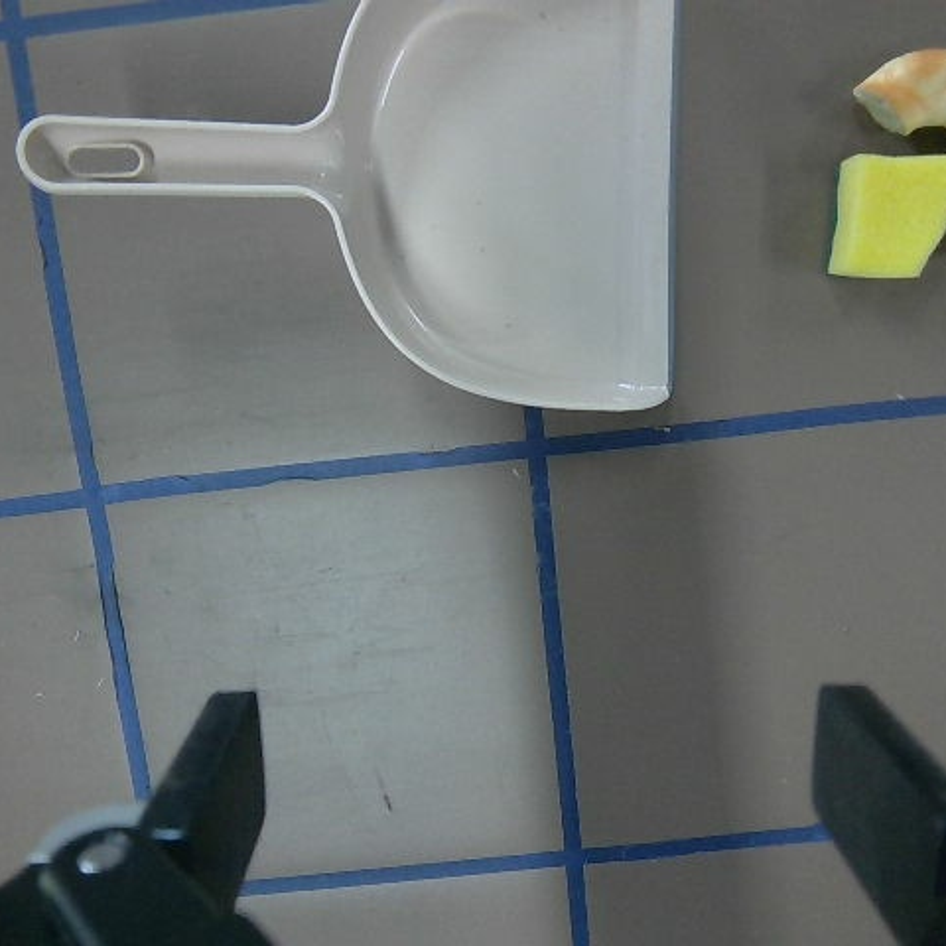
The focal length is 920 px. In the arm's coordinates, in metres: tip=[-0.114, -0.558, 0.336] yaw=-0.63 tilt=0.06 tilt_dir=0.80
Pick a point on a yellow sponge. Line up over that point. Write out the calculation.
Yellow sponge: pixel (895, 202)
Where the gripper would land: (502, 451)
Offset right in the picture: about 0.189 m
Offset up in the picture: about 0.121 m
Picture right, in the arm's axes = (cos(yaw), sin(yaw)) = (cos(-0.63), sin(-0.63)) = (0.808, -0.589)
Picture up, in the arm's axes = (-sin(yaw), cos(yaw)) = (0.589, 0.808)
Move = offset right * picture right + offset up * picture up = 0.189 * (0.808, -0.589) + 0.121 * (0.589, 0.808) = (0.224, -0.014) m
Target = tip + move = (-0.114, -0.558) + (0.224, -0.014) = (0.110, -0.572) m
Length of the move = sqrt(0.224^2 + (-0.014)^2) = 0.224 m
Lined up before moving (within 0.02 m)? 0.224 >= 0.02, so no
